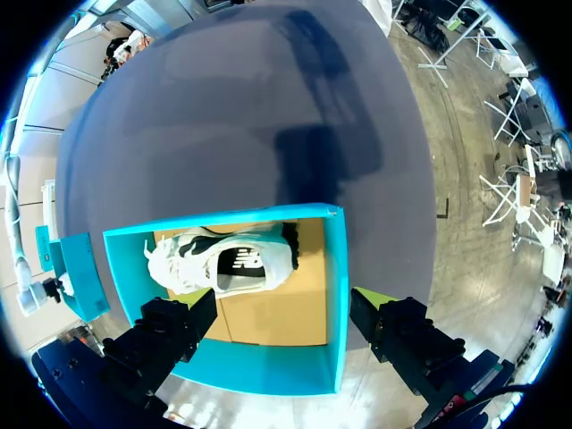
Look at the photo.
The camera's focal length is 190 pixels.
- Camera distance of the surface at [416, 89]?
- Around 35.1 inches
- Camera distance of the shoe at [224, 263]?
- Around 11.2 inches
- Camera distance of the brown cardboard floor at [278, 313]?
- Around 13.1 inches
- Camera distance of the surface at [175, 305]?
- Around 2.9 inches
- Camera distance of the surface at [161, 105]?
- Around 12.7 inches
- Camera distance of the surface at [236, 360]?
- Around 11.6 inches
